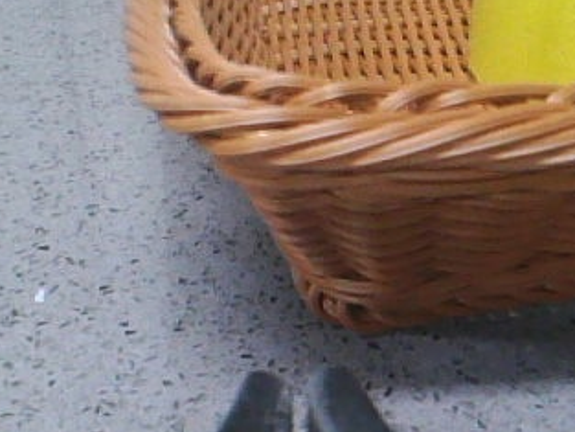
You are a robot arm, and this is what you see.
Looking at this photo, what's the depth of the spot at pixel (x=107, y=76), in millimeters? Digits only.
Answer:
301
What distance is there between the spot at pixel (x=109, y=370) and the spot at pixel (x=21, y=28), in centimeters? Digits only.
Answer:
19
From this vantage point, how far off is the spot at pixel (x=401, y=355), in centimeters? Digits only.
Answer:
19
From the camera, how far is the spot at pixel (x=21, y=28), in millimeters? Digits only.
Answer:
334
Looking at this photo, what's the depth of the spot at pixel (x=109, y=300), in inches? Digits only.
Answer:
8
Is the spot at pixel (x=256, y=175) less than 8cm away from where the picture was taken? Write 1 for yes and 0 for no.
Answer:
0
